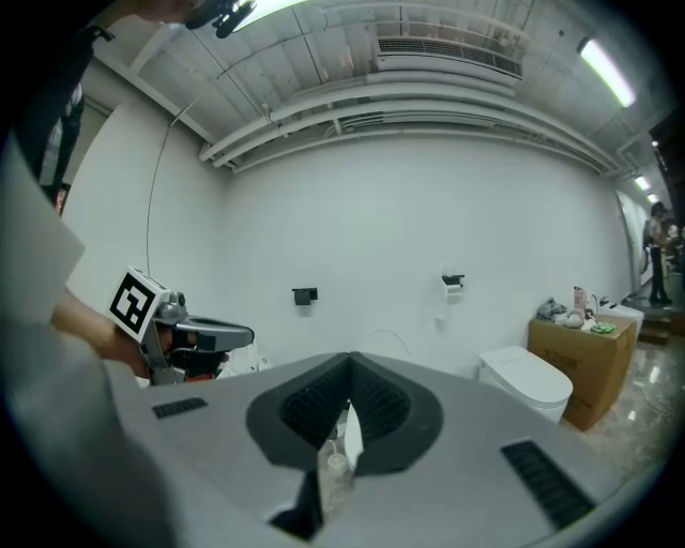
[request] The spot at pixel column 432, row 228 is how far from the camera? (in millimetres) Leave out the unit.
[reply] 1158
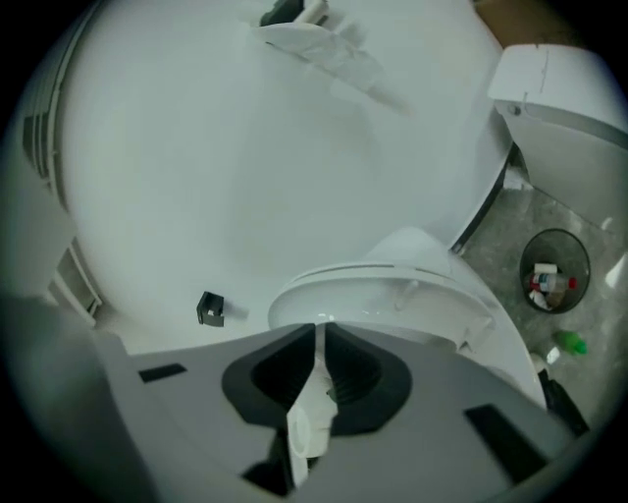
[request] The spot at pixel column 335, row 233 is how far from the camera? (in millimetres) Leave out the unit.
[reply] 502
